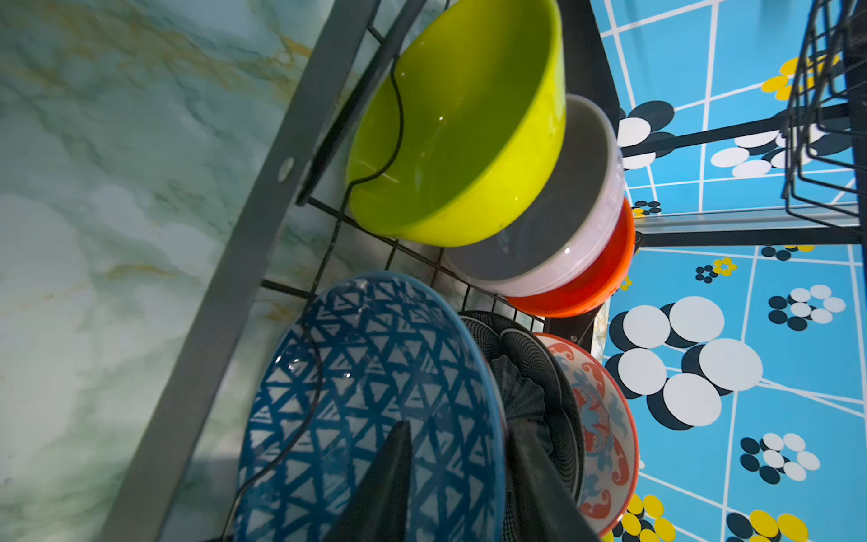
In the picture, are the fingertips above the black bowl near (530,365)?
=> no
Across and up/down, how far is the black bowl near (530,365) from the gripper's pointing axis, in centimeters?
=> right by 4 cm, down by 3 cm
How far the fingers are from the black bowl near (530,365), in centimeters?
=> 8 cm
